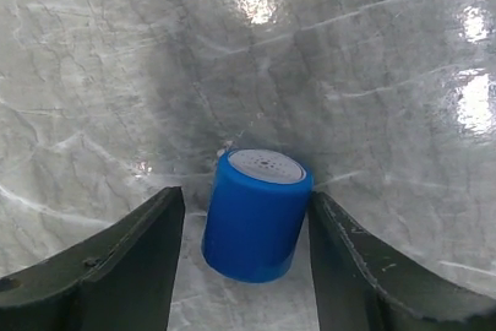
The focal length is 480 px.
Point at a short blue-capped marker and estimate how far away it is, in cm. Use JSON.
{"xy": [256, 216], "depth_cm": 12.6}
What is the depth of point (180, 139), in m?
0.15
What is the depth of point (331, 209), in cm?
12.3
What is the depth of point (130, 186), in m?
0.16
